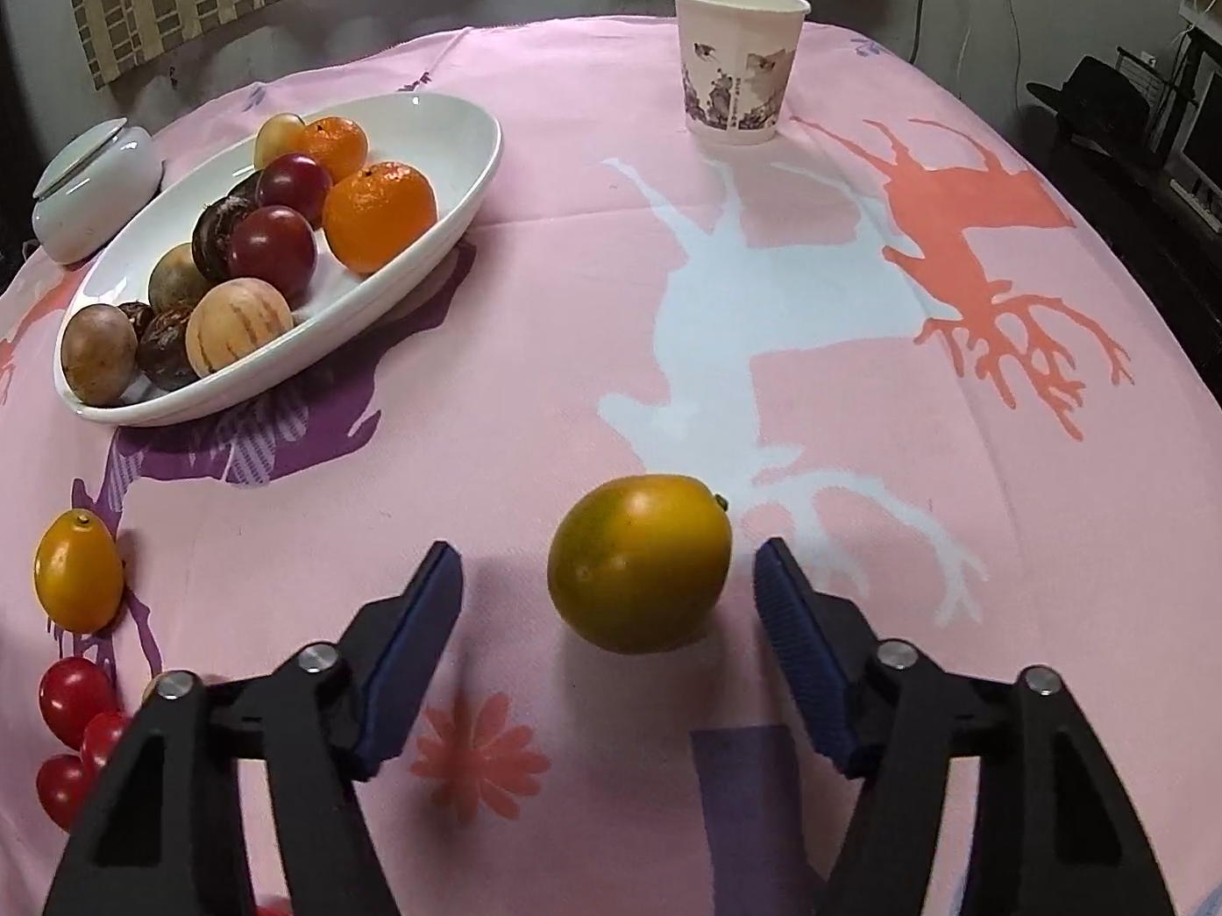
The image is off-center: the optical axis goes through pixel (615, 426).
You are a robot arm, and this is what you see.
Q1. pos of the paper cup relative to cam, x right, y up, z backward, in millimeters
A1. (62, 171, -220)

